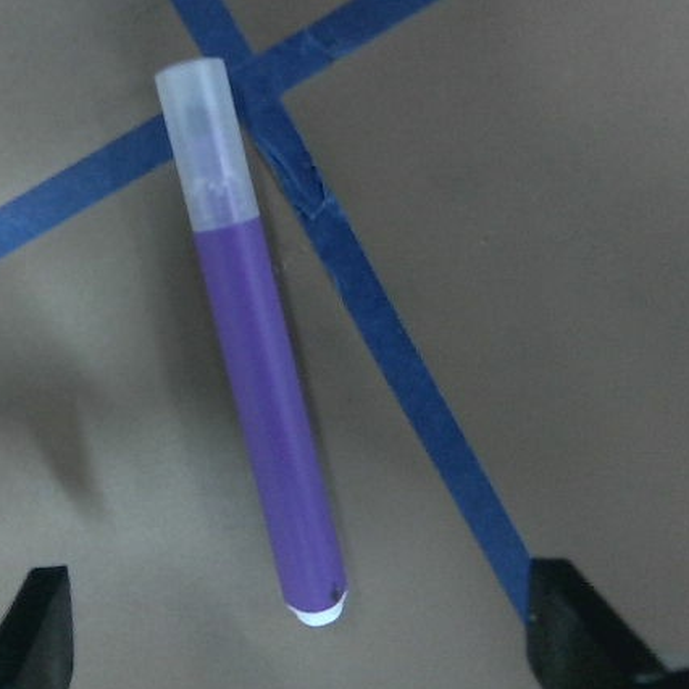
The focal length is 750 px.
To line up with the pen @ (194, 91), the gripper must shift left.
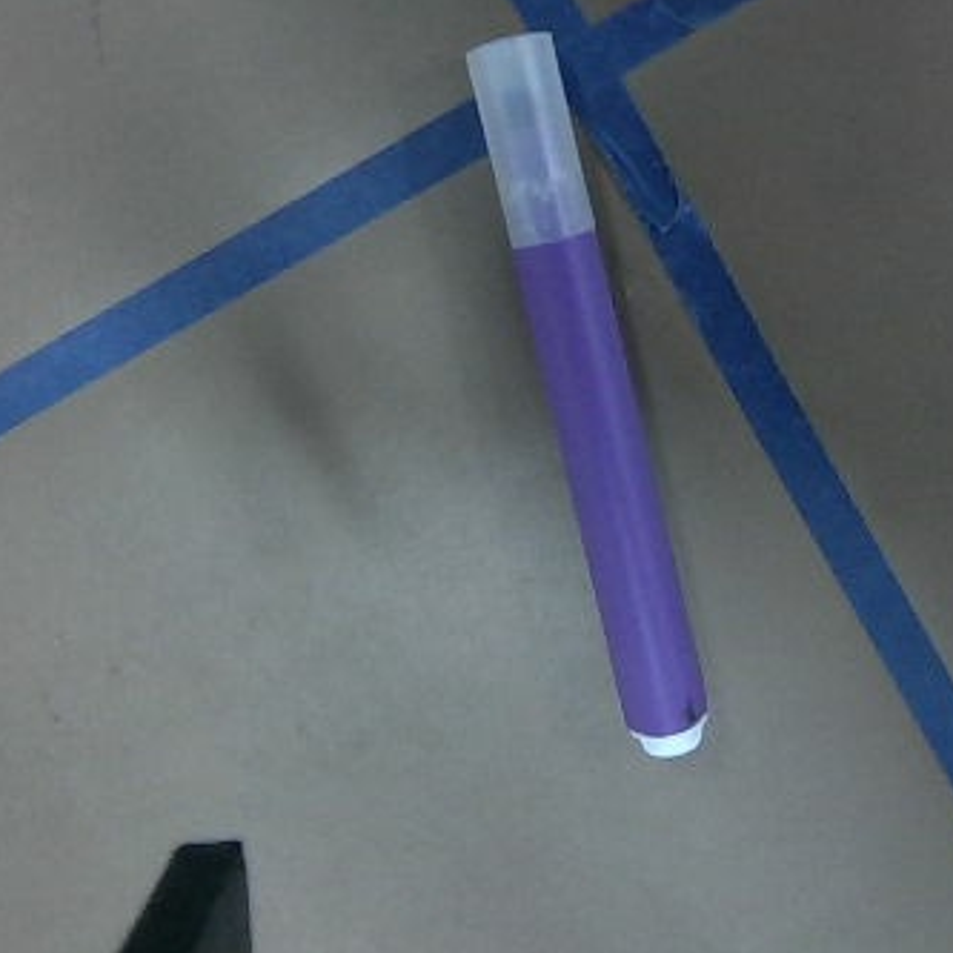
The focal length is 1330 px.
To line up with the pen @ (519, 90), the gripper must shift left.
